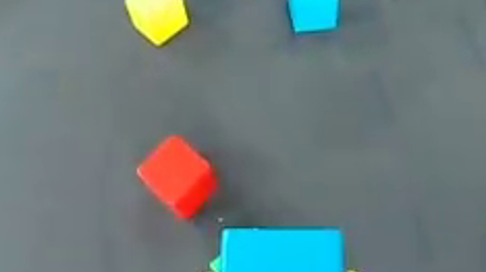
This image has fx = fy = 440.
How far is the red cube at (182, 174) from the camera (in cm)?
23.0
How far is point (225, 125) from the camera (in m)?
0.27
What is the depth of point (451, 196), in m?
0.25
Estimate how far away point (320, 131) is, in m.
0.27
